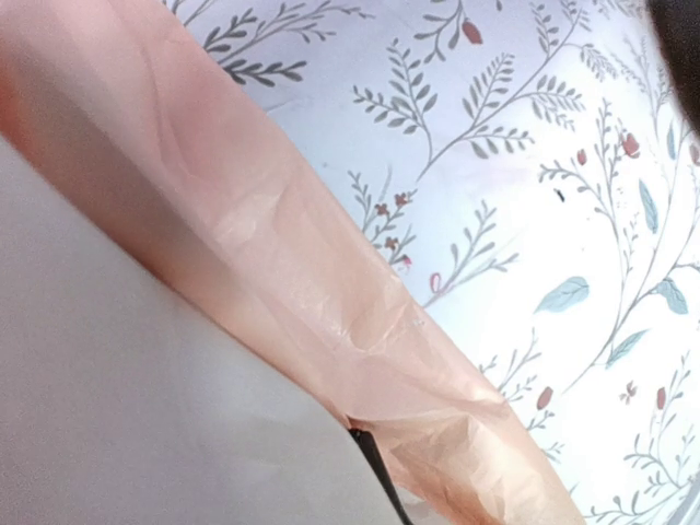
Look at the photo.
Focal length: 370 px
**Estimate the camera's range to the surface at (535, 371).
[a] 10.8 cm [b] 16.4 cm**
[a]

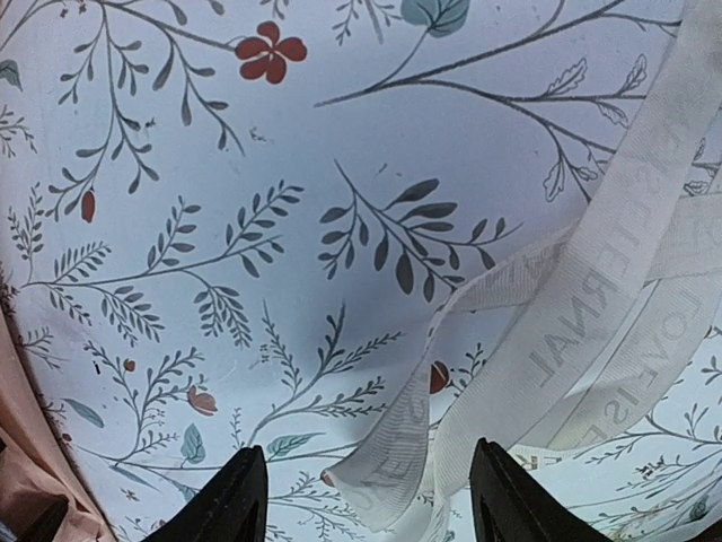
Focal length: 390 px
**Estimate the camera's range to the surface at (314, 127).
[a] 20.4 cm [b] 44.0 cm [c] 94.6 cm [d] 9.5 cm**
[d]

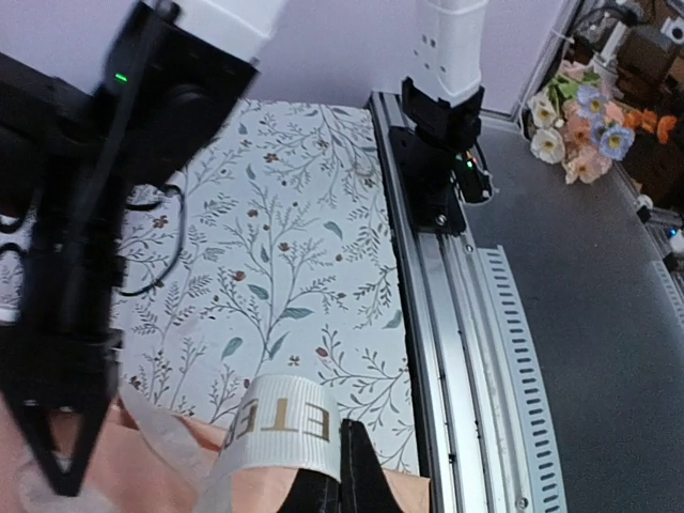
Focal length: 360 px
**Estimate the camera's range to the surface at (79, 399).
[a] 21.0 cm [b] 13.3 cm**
[b]

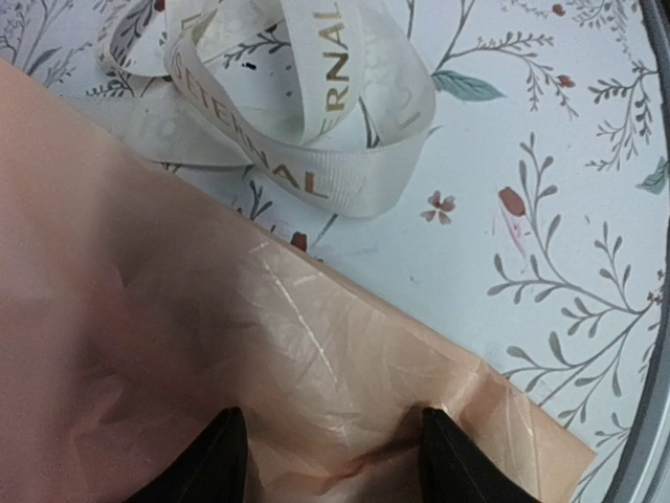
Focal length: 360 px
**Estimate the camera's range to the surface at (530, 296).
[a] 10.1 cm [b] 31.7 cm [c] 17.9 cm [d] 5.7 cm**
[a]

